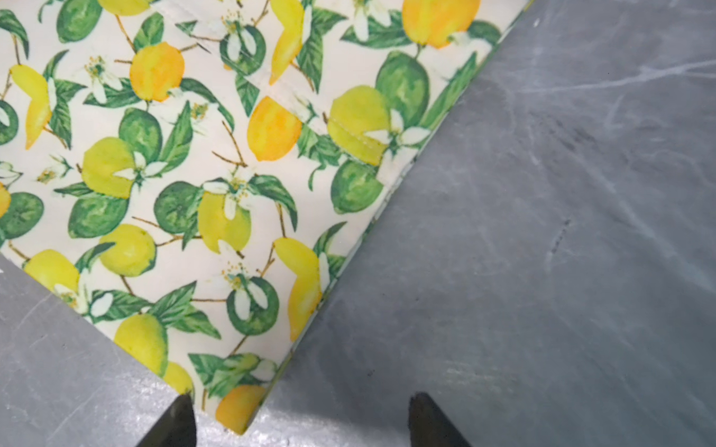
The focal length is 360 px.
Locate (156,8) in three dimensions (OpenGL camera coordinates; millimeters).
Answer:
(-81, 81, -128)

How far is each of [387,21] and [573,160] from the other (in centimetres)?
8.3

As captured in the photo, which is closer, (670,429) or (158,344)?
(158,344)

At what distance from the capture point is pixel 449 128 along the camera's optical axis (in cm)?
14.3

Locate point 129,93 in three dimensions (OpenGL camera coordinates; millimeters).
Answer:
(-92, 49, -128)

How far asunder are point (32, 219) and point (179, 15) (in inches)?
3.72

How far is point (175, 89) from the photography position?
12.9cm

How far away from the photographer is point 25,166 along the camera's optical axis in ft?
0.405

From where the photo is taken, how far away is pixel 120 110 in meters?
0.128

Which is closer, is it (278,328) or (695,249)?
(278,328)

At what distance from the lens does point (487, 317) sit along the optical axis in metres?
0.140

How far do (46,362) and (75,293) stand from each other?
0.142ft

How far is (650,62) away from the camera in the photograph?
0.146m

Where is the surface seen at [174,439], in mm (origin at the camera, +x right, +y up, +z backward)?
(-41, -45, -75)

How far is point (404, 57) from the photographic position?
0.396 feet

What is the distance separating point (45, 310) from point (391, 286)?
0.145 metres

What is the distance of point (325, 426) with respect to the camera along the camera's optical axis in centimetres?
13.7

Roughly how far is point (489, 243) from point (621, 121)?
62 millimetres

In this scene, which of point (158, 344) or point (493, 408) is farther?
point (493, 408)

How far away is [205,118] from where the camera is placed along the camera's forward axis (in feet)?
0.426

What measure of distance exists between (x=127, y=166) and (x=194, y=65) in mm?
46
